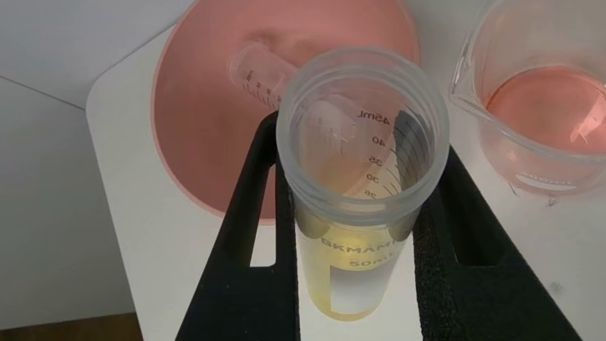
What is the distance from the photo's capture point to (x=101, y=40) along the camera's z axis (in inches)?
13.58

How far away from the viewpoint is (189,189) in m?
0.24

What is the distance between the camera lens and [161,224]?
1.084ft

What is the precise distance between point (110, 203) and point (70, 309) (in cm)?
52.9

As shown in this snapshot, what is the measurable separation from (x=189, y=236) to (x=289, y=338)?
0.862 feet

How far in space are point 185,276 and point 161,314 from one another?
1.19 inches

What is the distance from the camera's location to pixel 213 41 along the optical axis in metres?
0.28

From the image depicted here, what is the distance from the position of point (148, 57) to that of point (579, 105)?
30.2 cm

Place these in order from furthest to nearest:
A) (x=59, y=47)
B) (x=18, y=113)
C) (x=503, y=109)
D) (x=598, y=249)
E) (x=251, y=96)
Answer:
(x=18, y=113) → (x=59, y=47) → (x=251, y=96) → (x=503, y=109) → (x=598, y=249)

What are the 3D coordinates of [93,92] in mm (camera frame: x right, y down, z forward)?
(-172, -64, 378)

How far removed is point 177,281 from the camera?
0.32 m

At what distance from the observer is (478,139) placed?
262 millimetres

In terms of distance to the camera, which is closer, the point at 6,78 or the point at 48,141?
the point at 6,78

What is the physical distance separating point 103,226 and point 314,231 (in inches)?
21.85

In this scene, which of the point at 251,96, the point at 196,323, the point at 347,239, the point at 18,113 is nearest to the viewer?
the point at 196,323

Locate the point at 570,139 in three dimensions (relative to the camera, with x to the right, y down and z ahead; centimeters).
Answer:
(14.4, -1.7, 24.4)

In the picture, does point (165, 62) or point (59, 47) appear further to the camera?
point (59, 47)

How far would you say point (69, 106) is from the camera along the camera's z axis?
393mm

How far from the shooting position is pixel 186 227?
323 millimetres

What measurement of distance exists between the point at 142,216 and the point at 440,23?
0.24 meters

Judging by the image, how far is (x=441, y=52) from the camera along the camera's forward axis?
0.28 meters

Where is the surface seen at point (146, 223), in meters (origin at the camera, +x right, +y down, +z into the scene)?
(-0.112, 0.038, 0.335)

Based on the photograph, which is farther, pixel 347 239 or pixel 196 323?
pixel 347 239
